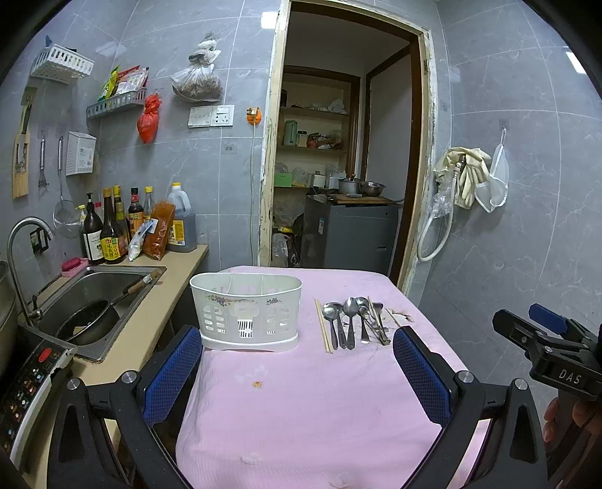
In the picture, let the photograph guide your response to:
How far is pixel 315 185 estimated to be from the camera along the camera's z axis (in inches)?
79.90

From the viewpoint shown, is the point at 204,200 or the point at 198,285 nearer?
the point at 198,285

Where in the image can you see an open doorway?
(339,169)

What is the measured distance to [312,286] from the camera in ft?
2.038

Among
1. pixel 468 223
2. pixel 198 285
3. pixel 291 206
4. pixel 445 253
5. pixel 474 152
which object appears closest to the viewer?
pixel 198 285

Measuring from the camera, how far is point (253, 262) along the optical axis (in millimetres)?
935

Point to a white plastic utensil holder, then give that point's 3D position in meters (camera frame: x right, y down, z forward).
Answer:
[247,311], at (-0.079, 0.076, 0.352)

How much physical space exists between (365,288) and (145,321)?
0.567 metres

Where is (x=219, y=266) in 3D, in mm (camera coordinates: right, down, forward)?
(-321, 17, 916)

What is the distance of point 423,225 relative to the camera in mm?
983

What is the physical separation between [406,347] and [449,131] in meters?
1.184

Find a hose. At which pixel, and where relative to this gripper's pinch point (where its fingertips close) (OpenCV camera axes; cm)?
[449, 223], offset (66.5, -20.5, 71.8)

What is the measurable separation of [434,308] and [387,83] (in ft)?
5.385

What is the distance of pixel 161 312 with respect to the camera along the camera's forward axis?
1.460ft

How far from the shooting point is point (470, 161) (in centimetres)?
65.6

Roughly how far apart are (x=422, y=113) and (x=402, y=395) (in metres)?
1.141

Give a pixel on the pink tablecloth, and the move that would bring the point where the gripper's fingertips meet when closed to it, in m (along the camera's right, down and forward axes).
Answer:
[301, 406], offset (0.006, 0.172, 0.156)

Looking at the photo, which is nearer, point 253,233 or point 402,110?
point 253,233

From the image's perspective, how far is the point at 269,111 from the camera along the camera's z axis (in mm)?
723

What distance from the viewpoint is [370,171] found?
1.807 m

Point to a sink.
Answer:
[94, 297]

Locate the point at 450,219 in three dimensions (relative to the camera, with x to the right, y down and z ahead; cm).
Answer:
(66.2, -18.5, 83.0)

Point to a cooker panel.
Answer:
(26, 380)
